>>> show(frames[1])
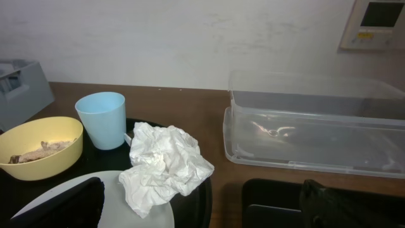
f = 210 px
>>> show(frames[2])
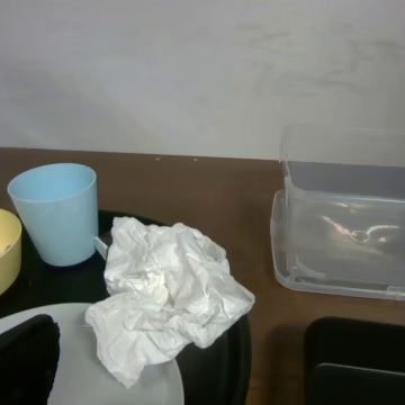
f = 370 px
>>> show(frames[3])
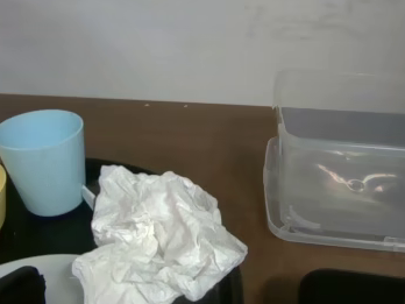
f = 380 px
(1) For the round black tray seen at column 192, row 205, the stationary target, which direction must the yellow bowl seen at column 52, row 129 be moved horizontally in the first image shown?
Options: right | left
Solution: right
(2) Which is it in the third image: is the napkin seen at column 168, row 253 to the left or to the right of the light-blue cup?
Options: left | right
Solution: right
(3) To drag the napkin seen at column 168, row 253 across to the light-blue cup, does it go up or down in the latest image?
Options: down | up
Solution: up
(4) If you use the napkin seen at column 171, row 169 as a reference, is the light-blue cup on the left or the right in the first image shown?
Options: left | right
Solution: left
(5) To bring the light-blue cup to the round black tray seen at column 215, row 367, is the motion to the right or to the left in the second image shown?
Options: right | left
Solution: right
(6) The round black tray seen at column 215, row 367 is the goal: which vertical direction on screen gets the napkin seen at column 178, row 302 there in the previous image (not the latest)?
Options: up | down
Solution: down
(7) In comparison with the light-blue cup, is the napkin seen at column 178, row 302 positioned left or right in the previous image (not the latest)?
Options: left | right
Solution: right
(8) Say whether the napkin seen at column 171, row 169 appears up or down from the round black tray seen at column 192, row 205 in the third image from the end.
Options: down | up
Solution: up
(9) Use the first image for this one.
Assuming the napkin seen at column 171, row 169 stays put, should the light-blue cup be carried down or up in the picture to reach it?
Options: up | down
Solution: down
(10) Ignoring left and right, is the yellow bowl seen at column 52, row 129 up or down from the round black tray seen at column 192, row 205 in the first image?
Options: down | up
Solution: up
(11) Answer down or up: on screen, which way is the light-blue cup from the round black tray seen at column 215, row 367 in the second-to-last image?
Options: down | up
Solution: up
